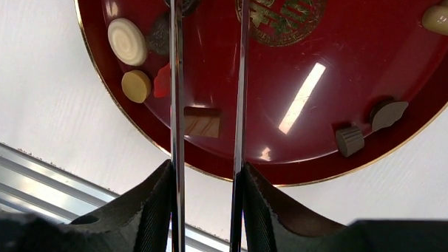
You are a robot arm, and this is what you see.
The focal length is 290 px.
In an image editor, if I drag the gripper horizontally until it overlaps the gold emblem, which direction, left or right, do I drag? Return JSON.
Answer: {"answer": "right"}
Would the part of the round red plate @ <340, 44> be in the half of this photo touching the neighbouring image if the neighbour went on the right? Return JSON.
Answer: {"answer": "yes"}
